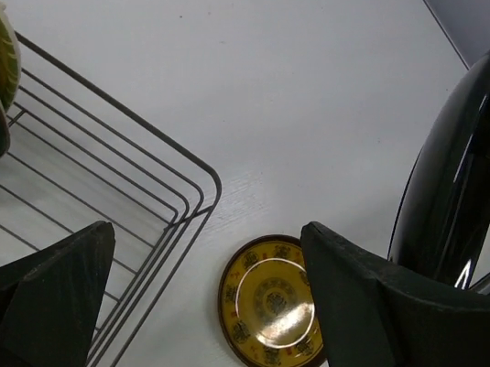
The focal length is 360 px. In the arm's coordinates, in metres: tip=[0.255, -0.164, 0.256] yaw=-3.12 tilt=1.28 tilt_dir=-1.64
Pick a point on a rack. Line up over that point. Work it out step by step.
Rack: pixel (85, 162)
Where the gripper would land: (147, 284)
Offset right in the image: about -0.076 m
Offset up in the image: about 0.127 m
Image right, in the arm's axes = (cos(yaw), sin(yaw)) = (cos(-3.12), sin(-3.12)) = (-1.000, -0.022)
Image up, in the arm's axes = (-sin(yaw), cos(yaw)) = (0.022, -1.000)
Move = offset right * image right + offset up * image up = -0.076 * (-1.000, -0.022) + 0.127 * (0.022, -1.000) = (0.079, -0.125) m
New position = tip + move = (0.255, -0.164) + (0.079, -0.125) = (0.334, -0.289) m
Distance to move = sqrt(0.079^2 + (-0.125)^2) = 0.148 m
Lined up before the move (within 0.02 m)? 0.148 >= 0.02, so no
